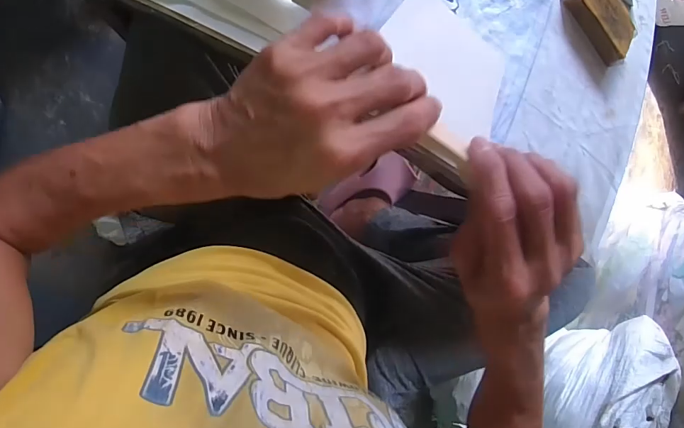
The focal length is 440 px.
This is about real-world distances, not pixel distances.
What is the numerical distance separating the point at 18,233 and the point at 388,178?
652 millimetres

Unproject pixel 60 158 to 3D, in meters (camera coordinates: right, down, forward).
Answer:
(-0.185, -0.035, 0.243)

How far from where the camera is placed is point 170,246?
47.6cm

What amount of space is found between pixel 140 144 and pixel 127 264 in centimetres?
29.1

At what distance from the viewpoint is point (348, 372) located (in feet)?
1.25

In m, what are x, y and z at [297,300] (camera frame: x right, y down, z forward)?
(-0.040, 0.082, 0.409)

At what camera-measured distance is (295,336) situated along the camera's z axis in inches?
12.89

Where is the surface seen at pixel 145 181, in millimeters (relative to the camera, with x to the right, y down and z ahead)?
(-118, -19, 243)

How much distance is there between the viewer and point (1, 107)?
2.859ft

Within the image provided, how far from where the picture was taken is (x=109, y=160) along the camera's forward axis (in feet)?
0.79

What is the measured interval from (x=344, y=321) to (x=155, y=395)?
0.854ft

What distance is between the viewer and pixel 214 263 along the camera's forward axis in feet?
1.35

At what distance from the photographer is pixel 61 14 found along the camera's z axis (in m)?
0.90

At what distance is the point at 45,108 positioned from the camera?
3.019 ft

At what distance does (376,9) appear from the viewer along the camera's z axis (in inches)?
13.13
